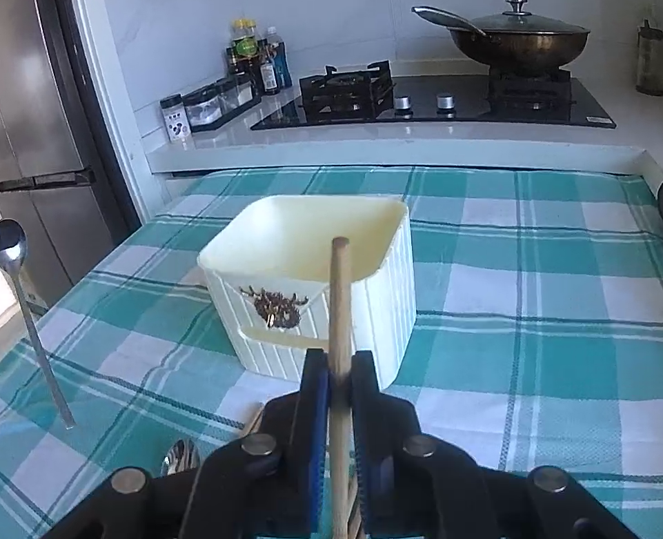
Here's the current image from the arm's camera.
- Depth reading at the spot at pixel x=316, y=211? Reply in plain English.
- Relative to the camera, the spot at pixel x=316, y=211 sits at a depth of 413mm.
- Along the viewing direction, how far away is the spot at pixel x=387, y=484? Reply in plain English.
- Along the camera's viewing axis, the spot at pixel x=387, y=484 is 70mm out.
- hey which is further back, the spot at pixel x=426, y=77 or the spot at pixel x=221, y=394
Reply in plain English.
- Between the spot at pixel x=426, y=77 and the spot at pixel x=221, y=394, the one lying at greater depth is the spot at pixel x=426, y=77.
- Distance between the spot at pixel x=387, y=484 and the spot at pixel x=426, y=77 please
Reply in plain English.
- The estimated distance from the spot at pixel x=426, y=77 to the spot at pixel x=387, y=484 is 1164mm.
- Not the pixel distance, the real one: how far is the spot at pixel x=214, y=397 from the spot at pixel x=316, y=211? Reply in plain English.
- The segment joining the spot at pixel x=214, y=397 and the spot at pixel x=316, y=211 has a length of 206mm.
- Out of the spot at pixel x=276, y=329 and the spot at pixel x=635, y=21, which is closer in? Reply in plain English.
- In this photo, of the spot at pixel x=276, y=329 and the spot at pixel x=635, y=21, the one closer to the camera is the spot at pixel x=276, y=329.
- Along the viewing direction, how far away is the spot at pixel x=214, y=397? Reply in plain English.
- The depth of the spot at pixel x=214, y=397 is 382mm.
